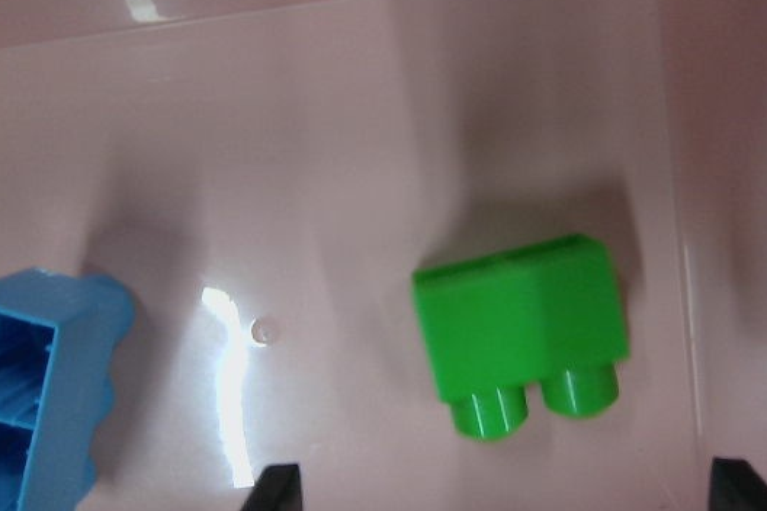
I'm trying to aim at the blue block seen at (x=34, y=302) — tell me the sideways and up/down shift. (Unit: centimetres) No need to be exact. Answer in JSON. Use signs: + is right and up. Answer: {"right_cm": -14, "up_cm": 3}
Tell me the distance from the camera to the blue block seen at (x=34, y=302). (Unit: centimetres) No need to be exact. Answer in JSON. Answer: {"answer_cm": 20}
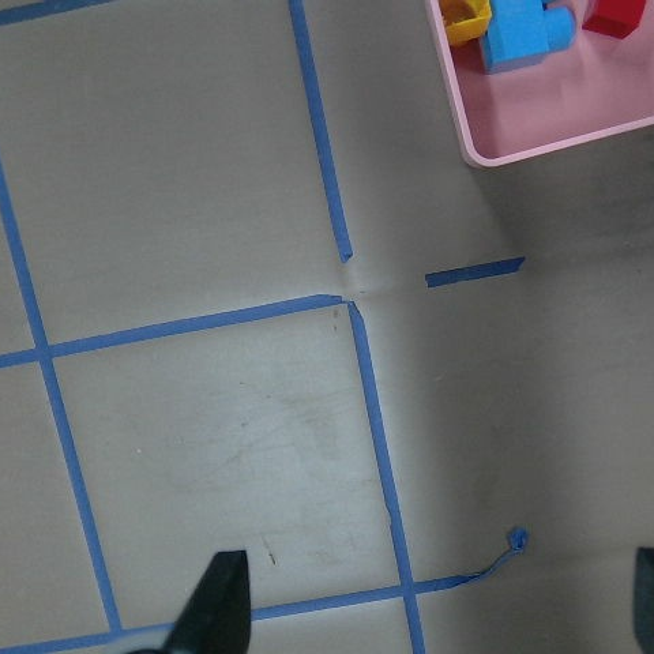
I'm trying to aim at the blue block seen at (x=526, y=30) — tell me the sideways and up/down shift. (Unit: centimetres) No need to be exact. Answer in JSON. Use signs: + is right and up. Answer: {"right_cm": 7, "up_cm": 22}
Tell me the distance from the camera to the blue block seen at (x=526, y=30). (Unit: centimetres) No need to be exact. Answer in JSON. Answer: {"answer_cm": 41}
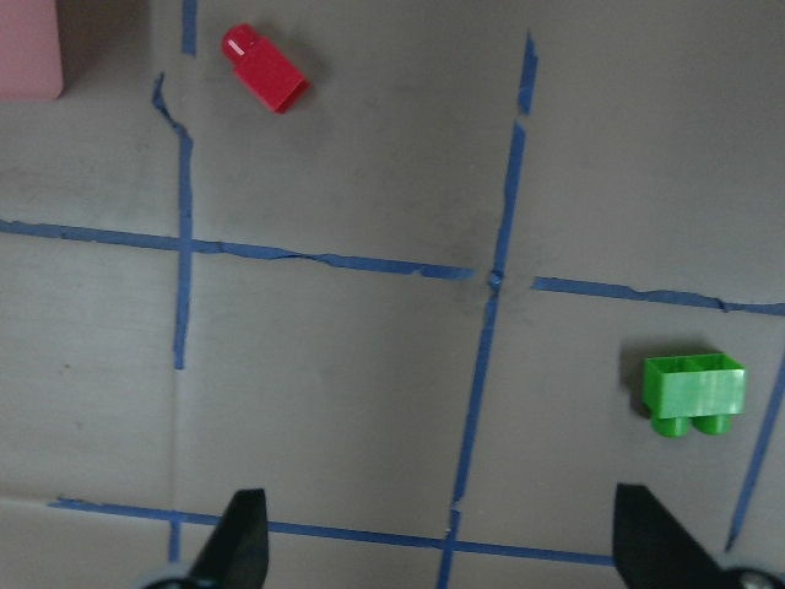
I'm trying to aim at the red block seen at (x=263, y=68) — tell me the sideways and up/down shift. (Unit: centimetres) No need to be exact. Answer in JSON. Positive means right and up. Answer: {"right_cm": -10, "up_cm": 18}
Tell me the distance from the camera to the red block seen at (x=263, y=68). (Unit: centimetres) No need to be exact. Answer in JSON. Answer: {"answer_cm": 37}
